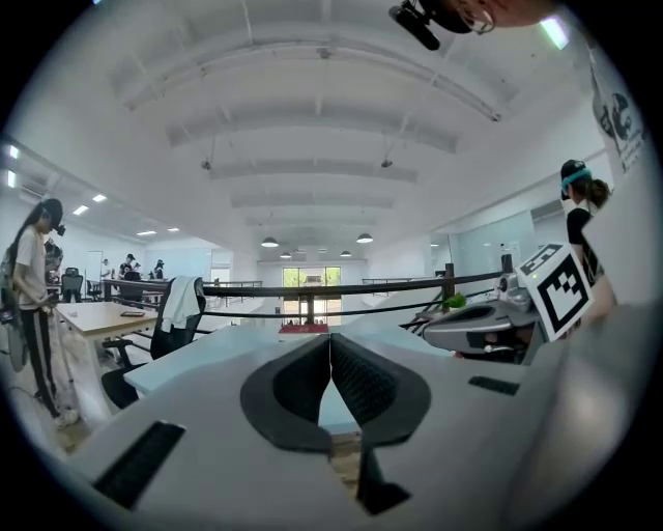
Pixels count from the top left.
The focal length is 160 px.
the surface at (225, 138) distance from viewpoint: 2264 mm
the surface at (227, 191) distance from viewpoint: 4004 mm
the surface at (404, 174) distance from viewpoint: 3971 mm
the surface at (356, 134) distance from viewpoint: 2677 mm
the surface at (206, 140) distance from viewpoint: 2107 mm
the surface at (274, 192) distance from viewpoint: 4551 mm
